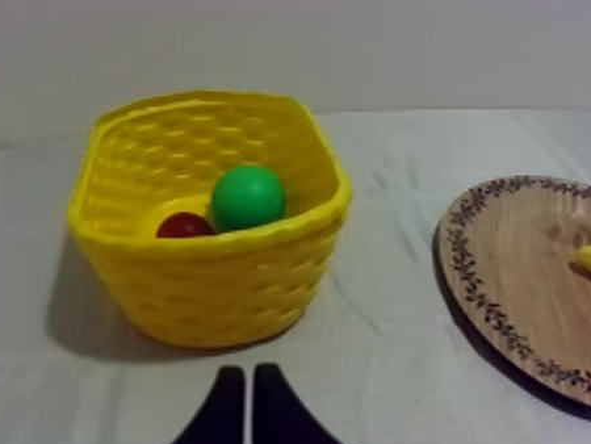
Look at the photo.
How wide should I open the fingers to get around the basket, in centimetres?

17.3 centimetres

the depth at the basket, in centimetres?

28.2 centimetres

